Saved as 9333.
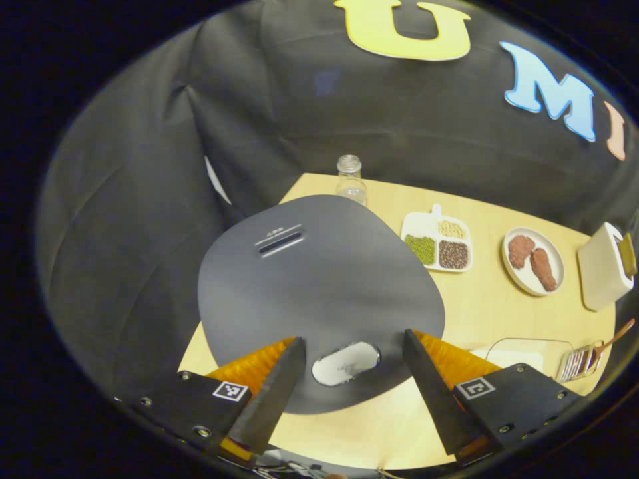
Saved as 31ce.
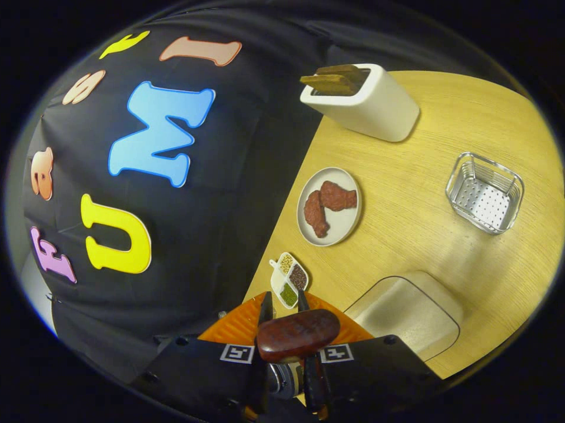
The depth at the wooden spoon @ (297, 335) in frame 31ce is 6 cm.
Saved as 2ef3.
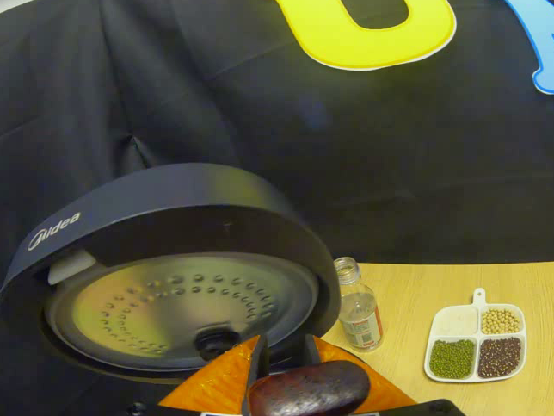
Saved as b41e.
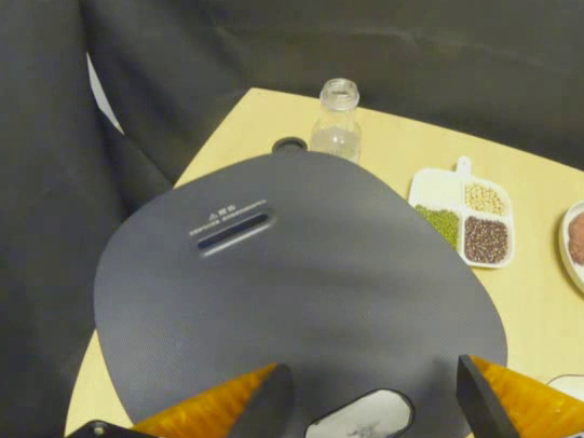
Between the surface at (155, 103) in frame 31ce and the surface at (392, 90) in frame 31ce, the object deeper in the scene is the surface at (155, 103) in frame 31ce.
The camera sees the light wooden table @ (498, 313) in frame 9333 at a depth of 29 cm.
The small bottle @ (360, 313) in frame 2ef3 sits 32 cm from the camera.
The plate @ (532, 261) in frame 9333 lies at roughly 32 cm from the camera.
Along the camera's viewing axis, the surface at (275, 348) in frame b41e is 19 cm out.
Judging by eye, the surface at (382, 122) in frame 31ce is 25 cm from the camera.
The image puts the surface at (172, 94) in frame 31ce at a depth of 40 cm.
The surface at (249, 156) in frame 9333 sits 67 cm from the camera.
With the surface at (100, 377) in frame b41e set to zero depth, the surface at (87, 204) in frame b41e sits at 36 cm.
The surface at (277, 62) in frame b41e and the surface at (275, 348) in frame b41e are 59 cm apart.
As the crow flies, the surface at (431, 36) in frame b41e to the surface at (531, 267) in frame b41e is 46 cm.
